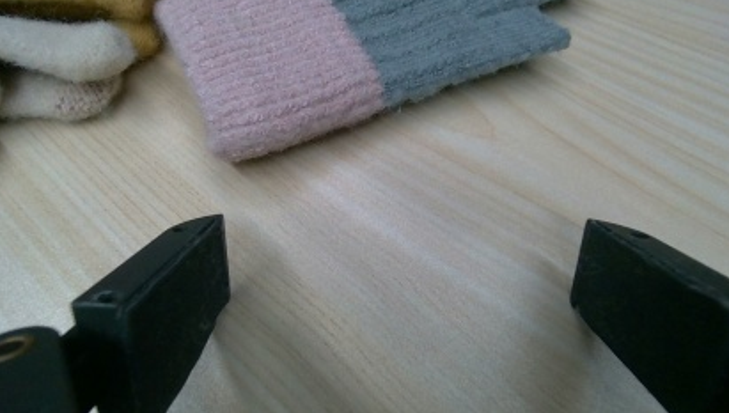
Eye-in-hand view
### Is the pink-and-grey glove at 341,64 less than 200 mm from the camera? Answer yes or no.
yes

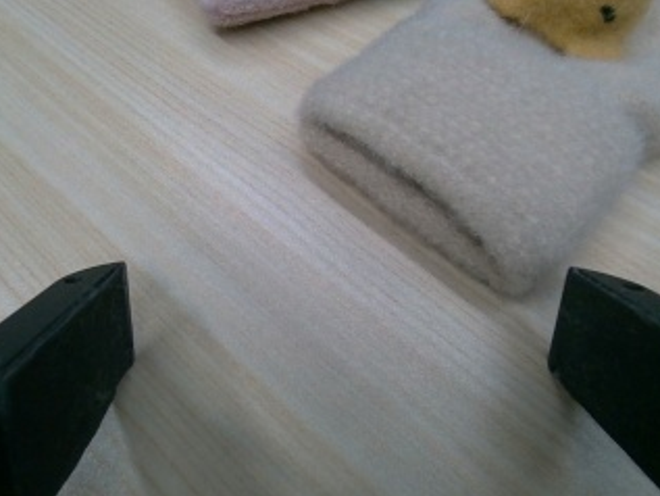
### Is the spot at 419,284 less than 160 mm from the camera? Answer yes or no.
yes

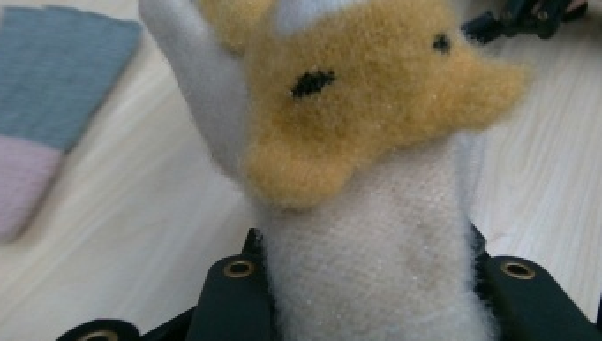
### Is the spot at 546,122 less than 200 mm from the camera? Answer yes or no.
no

